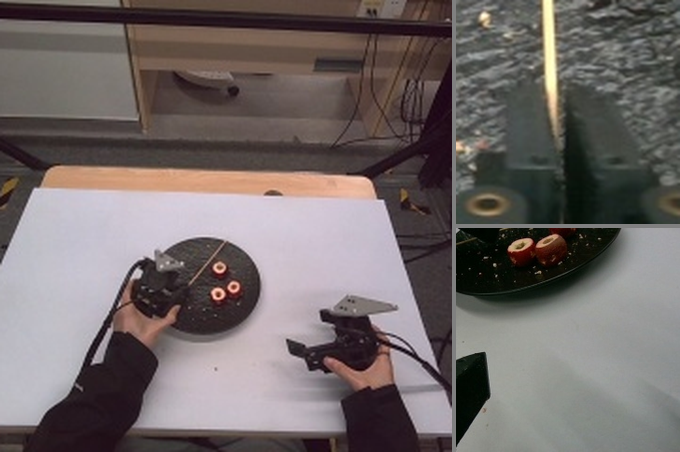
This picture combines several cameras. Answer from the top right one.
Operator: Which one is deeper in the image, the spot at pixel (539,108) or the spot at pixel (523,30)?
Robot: the spot at pixel (523,30)
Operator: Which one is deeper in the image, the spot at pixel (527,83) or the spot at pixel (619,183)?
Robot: the spot at pixel (527,83)
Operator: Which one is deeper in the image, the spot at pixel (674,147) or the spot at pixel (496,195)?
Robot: the spot at pixel (674,147)
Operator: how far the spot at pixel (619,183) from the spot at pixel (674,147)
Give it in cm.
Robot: 5.5 cm
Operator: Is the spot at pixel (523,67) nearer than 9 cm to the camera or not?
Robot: no
